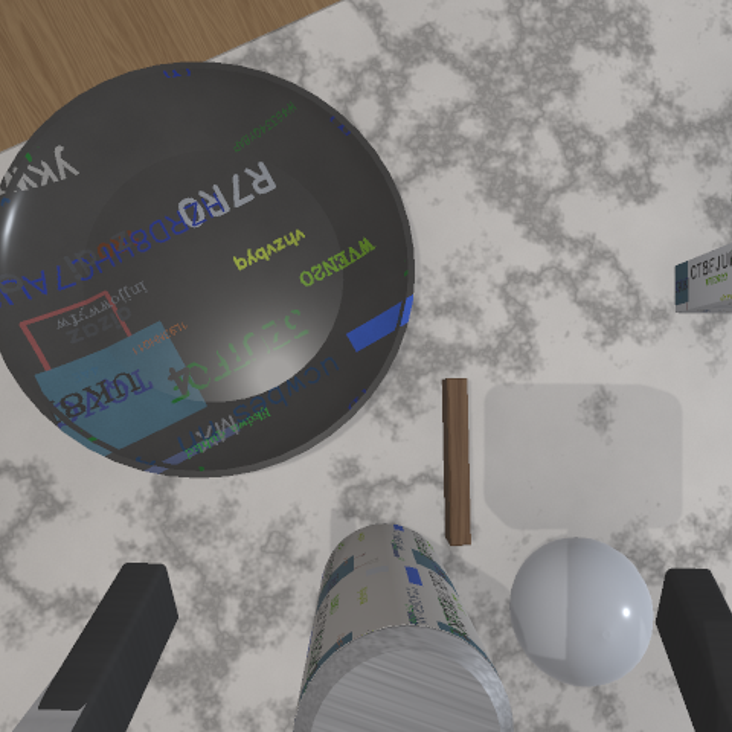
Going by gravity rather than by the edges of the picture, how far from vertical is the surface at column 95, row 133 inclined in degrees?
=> 56
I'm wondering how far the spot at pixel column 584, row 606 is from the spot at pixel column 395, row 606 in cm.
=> 9.7
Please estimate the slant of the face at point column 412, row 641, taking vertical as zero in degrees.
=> 45
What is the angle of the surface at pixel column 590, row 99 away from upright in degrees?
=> 90
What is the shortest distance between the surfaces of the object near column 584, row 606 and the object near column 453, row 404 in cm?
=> 2.2
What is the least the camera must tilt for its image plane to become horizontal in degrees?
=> 3
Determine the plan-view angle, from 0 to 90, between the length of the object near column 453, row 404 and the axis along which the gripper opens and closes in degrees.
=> 89
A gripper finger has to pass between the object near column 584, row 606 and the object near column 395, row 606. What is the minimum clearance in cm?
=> 2.4
